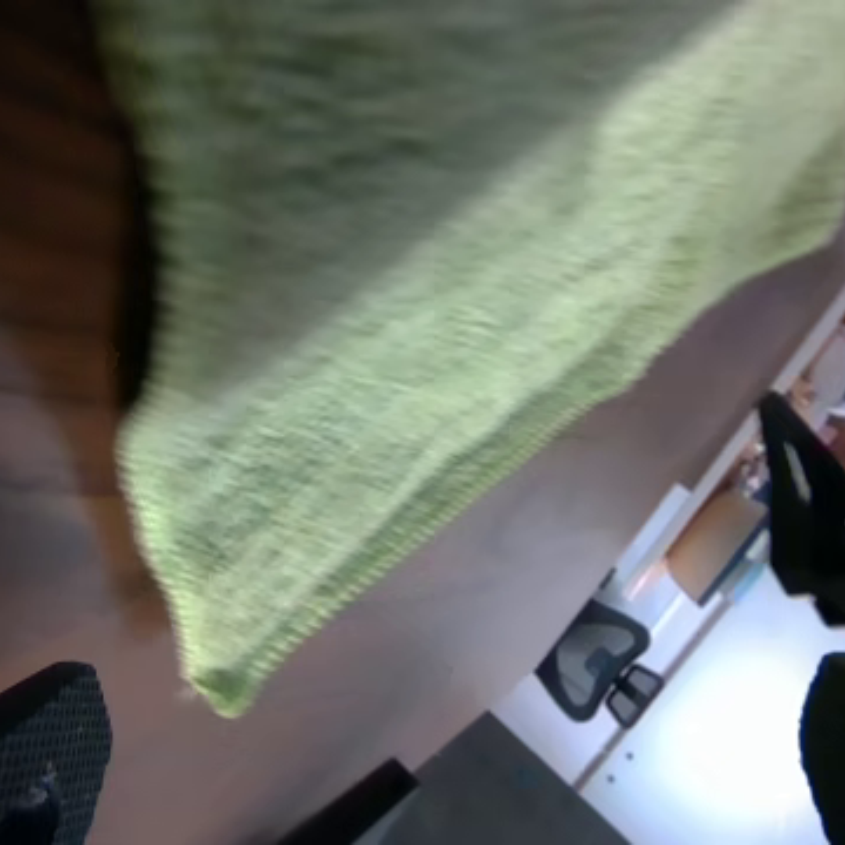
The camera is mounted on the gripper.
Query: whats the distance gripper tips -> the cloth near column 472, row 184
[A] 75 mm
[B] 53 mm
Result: A
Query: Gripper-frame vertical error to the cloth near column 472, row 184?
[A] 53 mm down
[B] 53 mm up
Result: B
